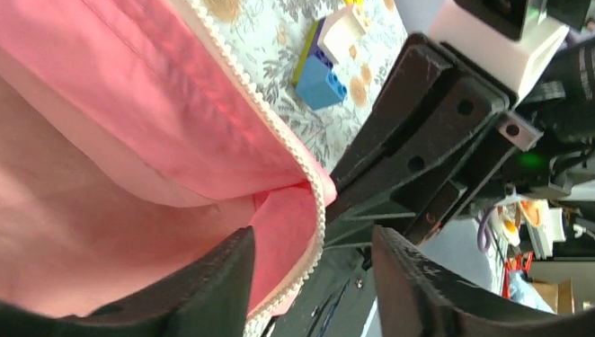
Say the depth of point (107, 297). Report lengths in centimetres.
21.5
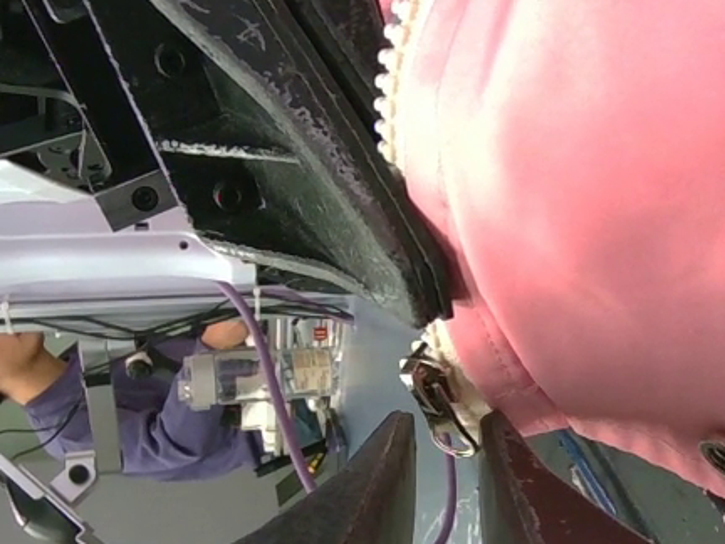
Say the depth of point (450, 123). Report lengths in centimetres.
10.4
